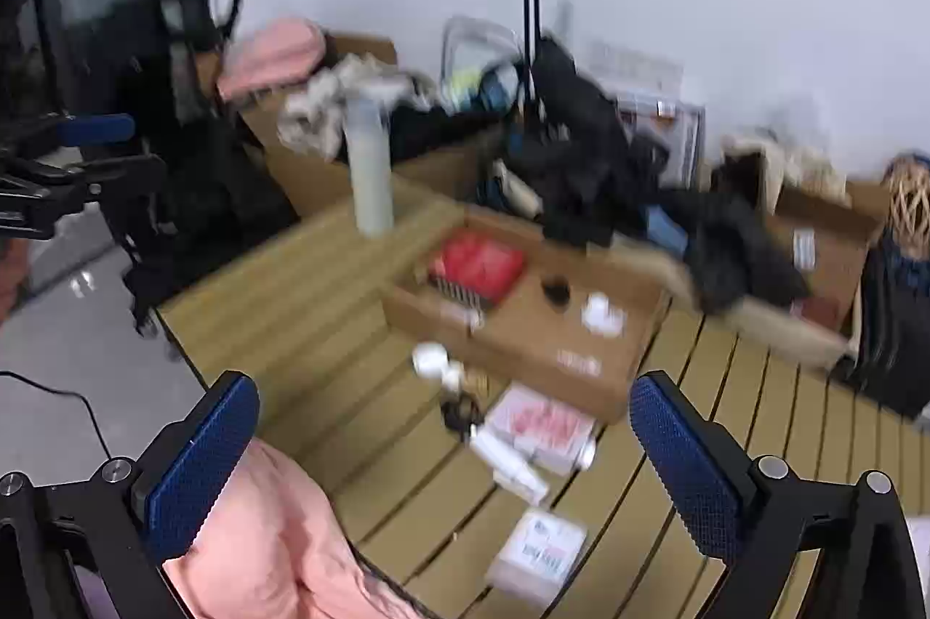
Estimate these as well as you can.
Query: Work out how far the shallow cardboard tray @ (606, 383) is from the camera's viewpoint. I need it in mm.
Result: roughly 422 millimeters
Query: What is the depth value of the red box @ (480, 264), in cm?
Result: roughly 62 centimeters
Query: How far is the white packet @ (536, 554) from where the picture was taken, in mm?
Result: roughly 304 millimeters
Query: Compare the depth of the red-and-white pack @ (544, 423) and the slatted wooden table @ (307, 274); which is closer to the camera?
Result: the red-and-white pack
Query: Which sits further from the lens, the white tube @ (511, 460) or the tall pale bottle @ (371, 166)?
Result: the tall pale bottle
